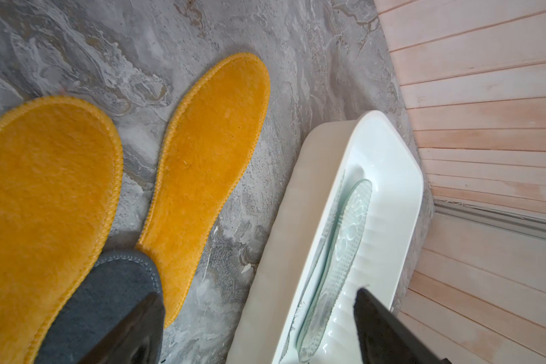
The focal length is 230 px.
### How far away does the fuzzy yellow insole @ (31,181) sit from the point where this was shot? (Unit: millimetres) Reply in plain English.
Along the camera's viewing axis, the fuzzy yellow insole @ (31,181) is 125 millimetres out.

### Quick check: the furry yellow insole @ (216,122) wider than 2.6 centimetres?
yep

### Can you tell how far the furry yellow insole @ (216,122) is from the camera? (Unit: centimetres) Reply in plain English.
From the lens, the furry yellow insole @ (216,122) is about 18.8 centimetres away.

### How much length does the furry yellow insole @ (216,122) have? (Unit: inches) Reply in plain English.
In real life, the furry yellow insole @ (216,122) is about 6.9 inches long.

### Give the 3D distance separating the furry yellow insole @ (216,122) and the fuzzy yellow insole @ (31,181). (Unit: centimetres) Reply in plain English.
The furry yellow insole @ (216,122) and the fuzzy yellow insole @ (31,181) sit about 11.8 centimetres from each other.

